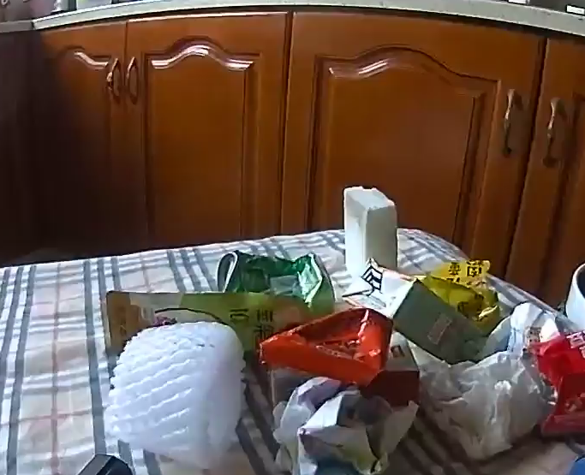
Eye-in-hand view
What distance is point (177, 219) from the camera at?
123.0 centimeters
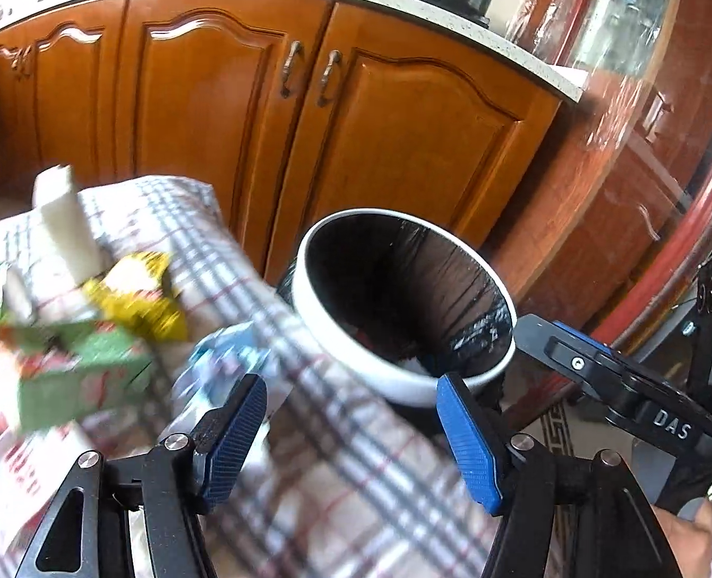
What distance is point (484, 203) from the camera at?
62.7 centimeters
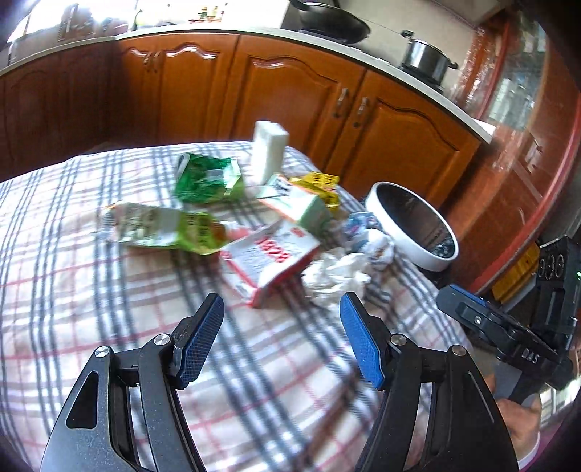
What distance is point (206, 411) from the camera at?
10.9 centimeters
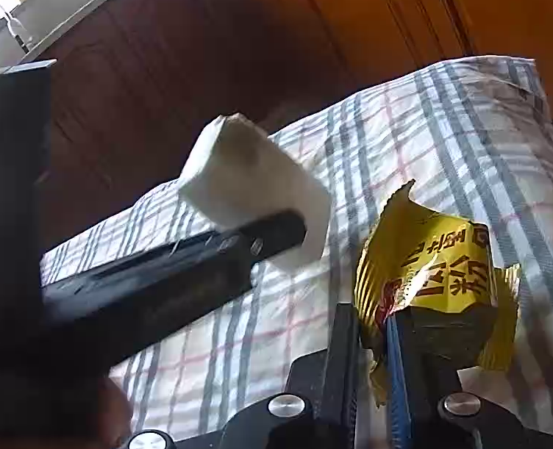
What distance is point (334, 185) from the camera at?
29.7 centimeters
